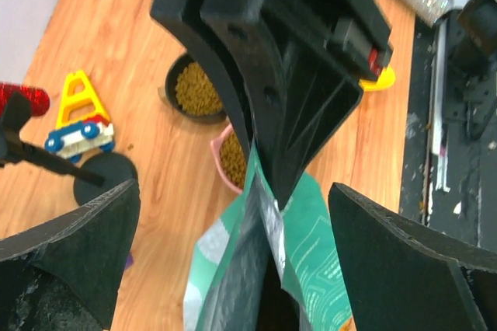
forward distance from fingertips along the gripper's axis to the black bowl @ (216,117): 11 inches
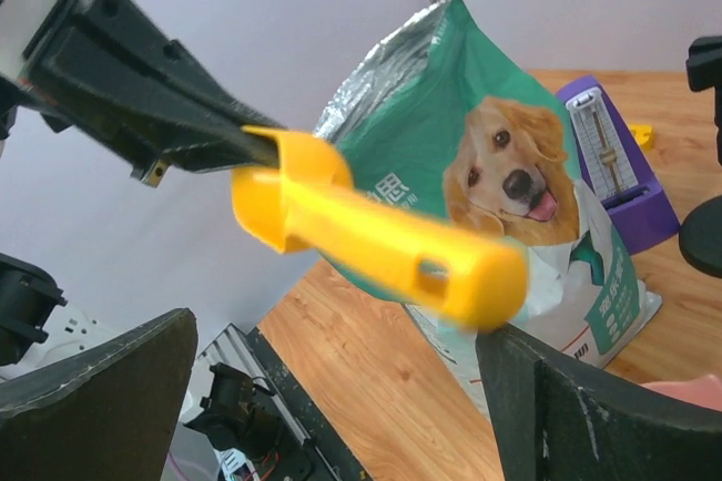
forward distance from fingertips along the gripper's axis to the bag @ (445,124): 8 inches
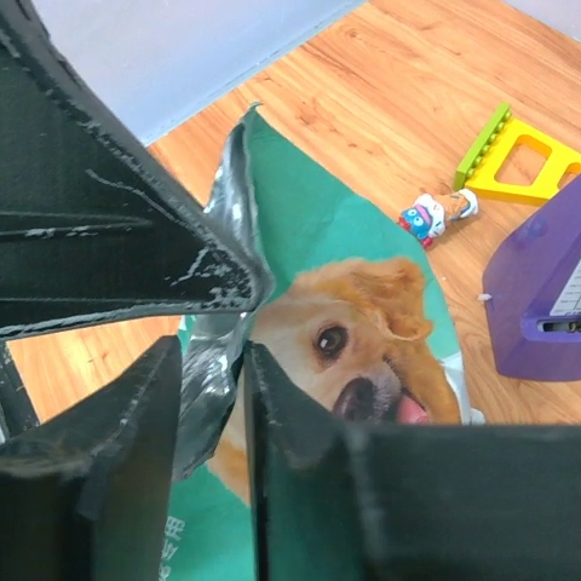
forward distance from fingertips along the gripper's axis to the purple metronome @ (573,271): 6 inches
